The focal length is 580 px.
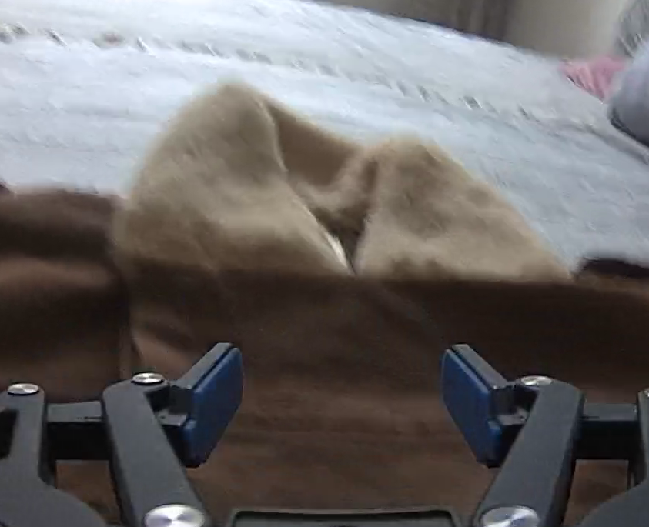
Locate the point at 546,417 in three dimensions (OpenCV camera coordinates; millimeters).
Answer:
(37, 27, 90)

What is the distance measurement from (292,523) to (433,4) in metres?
2.456

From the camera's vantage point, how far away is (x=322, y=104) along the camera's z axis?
660mm

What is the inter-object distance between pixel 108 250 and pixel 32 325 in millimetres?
62

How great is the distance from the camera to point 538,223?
0.520 m

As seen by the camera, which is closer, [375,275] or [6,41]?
[375,275]

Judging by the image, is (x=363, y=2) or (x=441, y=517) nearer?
(x=441, y=517)

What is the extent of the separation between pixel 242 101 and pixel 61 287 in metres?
0.193

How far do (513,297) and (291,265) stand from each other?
0.380 feet

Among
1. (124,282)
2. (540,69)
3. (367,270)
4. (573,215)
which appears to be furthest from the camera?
(540,69)

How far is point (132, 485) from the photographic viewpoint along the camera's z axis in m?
0.070

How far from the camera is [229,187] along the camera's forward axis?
0.321 metres

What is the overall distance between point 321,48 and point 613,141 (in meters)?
0.526

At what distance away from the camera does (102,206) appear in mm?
286

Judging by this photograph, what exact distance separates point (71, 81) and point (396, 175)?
382 millimetres

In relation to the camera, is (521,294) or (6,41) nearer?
(521,294)

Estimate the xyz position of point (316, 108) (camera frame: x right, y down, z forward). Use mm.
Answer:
(-10, -176, 638)

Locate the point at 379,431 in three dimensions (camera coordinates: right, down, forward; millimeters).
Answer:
(22, 68, 225)

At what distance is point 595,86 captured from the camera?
119.4 centimetres

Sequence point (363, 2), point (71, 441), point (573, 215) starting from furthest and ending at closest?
1. point (363, 2)
2. point (573, 215)
3. point (71, 441)

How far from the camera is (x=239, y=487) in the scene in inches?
7.44

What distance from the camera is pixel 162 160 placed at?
1.037ft

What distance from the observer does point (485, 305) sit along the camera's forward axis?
0.284m
